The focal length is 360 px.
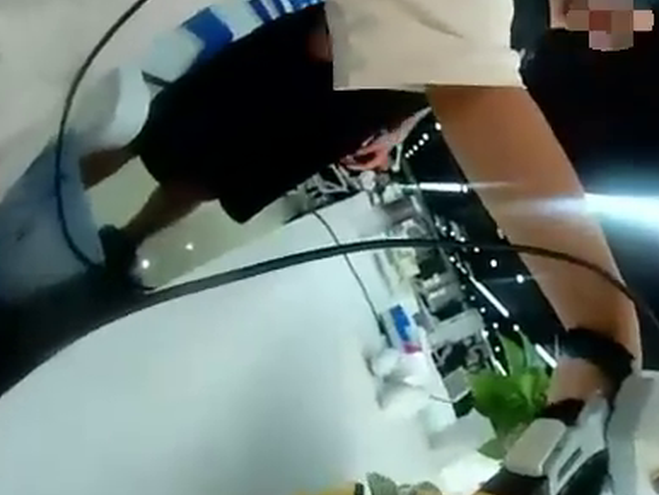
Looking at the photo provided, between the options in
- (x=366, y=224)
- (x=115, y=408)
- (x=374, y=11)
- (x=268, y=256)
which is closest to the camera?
(x=115, y=408)

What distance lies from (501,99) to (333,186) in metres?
3.216

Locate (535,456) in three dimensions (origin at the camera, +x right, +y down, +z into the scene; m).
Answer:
(0.079, 0.081, 0.107)

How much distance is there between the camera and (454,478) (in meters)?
0.553

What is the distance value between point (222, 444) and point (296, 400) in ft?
0.333

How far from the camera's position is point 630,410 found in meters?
0.114

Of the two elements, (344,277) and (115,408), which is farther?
(344,277)

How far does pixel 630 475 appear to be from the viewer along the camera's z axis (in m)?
0.105

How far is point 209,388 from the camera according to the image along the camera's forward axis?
0.541 feet

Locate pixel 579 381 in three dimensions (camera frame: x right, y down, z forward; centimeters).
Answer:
(13.4, 6.9, 15.0)

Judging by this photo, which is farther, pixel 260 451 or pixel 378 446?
pixel 378 446

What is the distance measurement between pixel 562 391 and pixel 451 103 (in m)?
0.207

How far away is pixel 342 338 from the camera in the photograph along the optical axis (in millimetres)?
441

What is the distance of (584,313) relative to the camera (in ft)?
0.593

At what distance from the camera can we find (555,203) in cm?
20.1

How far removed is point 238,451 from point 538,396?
491 mm

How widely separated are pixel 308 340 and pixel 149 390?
0.212m

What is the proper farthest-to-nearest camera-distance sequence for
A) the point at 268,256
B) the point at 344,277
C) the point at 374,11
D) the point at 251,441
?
the point at 344,277
the point at 268,256
the point at 374,11
the point at 251,441

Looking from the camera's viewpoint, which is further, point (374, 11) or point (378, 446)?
point (378, 446)

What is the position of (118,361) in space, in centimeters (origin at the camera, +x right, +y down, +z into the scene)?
(-8.5, 3.8, 12.0)

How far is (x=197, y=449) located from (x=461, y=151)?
9.71 inches

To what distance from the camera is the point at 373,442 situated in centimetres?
34.6

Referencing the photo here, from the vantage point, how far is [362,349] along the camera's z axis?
509mm
